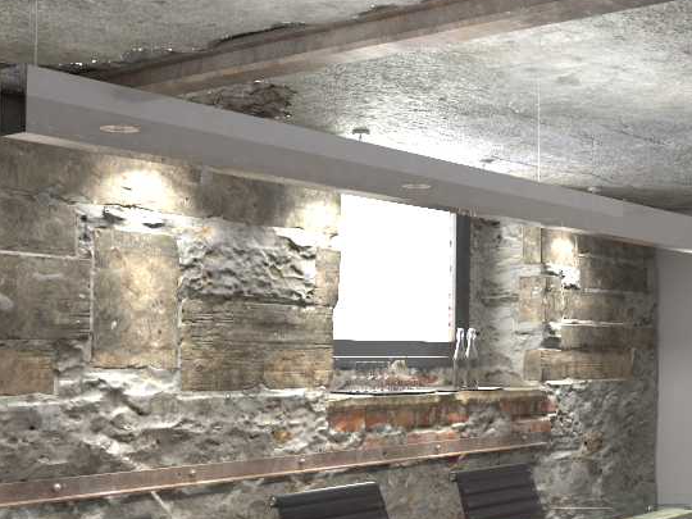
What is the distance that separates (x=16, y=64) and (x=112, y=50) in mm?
399

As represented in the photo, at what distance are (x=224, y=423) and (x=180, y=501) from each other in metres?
0.33

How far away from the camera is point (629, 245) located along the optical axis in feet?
22.0

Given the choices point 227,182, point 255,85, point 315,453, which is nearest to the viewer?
point 255,85

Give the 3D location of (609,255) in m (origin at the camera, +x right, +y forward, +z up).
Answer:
(1.53, 6.51, 0.02)

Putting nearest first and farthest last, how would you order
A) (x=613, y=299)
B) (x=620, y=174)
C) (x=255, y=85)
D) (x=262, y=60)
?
(x=262, y=60) → (x=255, y=85) → (x=620, y=174) → (x=613, y=299)

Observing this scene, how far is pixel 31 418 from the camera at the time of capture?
11.9 ft

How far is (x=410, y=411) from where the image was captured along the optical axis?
5.05 metres

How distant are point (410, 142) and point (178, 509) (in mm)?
1822

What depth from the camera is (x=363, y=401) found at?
4.80m

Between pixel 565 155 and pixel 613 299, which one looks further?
pixel 613 299

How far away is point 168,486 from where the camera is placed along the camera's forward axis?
3962 millimetres

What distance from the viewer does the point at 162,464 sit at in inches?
159

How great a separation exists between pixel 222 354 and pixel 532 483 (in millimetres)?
1285

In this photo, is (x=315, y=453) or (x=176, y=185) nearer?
(x=176, y=185)

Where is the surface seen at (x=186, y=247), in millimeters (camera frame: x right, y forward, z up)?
(-570, 4141, 40)

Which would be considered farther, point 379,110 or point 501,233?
point 501,233

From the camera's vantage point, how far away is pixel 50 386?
3708 millimetres

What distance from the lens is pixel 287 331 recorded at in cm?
452

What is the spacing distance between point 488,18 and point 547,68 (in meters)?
0.83

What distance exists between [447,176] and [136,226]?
1555mm

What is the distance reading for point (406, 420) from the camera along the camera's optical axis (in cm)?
503

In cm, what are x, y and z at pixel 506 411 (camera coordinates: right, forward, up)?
(81, 563, -76)
